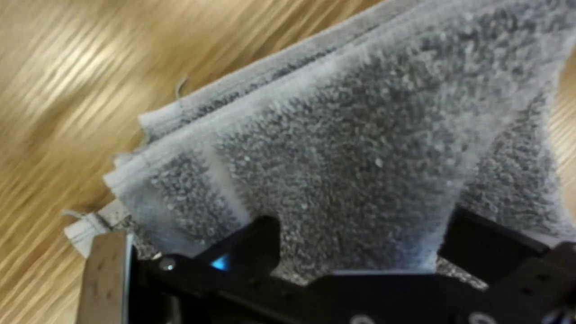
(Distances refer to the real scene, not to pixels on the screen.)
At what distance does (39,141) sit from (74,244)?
43 millimetres

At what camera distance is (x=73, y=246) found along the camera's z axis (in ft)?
0.455

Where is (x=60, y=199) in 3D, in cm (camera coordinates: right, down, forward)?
(-9.1, 1.5, 13.2)

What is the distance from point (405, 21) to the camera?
0.412 ft

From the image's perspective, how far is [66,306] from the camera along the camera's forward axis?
0.478ft

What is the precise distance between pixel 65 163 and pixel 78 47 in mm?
44

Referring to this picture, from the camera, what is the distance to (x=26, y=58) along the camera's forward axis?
11.7 cm

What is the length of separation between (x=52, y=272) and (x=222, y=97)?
0.337 feet

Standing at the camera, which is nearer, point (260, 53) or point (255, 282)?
point (255, 282)

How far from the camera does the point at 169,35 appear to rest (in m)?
0.120

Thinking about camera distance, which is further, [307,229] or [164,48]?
[307,229]

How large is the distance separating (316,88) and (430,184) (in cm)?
6.4

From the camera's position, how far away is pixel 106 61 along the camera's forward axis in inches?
4.77

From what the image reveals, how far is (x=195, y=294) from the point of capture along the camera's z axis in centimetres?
8.7

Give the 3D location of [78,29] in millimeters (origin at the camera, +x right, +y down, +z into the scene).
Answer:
(-75, -47, 117)

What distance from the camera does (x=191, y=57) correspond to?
12.5cm

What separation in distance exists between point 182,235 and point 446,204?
0.116m

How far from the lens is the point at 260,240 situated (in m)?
0.126

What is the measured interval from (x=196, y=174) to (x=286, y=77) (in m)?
0.053

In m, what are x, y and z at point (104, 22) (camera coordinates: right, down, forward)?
(-0.065, -0.050, 0.118)
